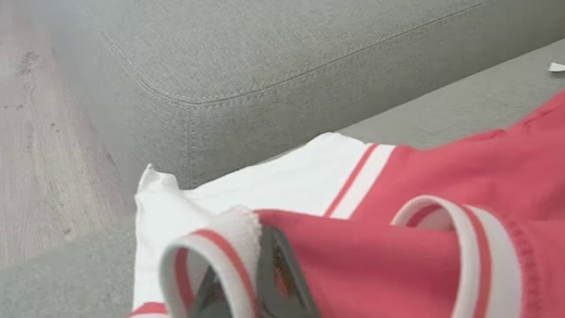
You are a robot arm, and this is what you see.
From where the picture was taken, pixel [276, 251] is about 9.0 centimetres away.
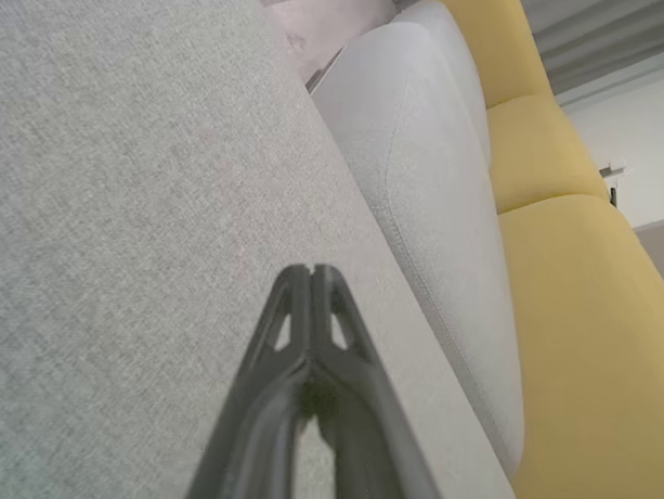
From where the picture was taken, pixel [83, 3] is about 17.6 centimetres away.
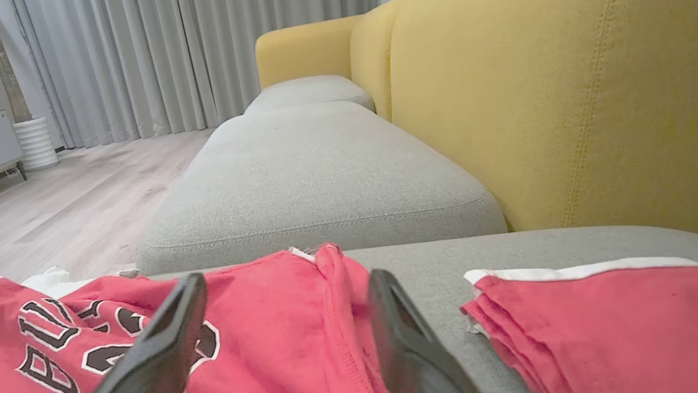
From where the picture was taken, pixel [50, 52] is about 317.0 centimetres away.
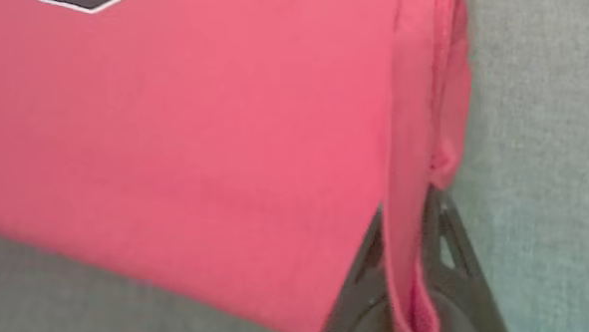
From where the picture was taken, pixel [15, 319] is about 15.9 centimetres away.
